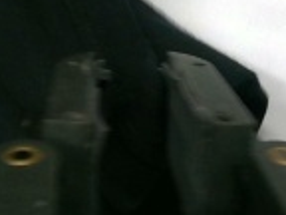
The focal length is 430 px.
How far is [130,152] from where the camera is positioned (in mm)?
128

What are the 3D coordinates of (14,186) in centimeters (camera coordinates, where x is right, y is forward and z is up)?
(-1.9, 6.3, -1.1)

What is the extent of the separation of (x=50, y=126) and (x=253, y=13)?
10.1 cm

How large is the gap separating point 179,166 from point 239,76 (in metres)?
0.057

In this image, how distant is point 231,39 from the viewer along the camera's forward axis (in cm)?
14.7

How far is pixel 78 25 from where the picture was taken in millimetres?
139

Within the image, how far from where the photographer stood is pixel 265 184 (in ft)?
0.229

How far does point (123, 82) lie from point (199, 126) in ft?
0.170

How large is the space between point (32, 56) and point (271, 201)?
102 millimetres

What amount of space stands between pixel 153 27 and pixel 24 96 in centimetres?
5.0

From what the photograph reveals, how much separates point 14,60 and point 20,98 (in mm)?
14

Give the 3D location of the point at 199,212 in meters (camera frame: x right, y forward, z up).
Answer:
(0.010, 0.081, -0.018)

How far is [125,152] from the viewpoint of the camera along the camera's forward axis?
5.06 inches

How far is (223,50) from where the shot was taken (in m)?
0.145

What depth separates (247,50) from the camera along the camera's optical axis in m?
0.146

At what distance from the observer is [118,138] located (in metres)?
0.129

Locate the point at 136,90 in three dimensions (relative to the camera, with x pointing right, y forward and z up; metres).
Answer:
(-0.002, 0.127, 0.005)

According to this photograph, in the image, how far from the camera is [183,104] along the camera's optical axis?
9.0cm
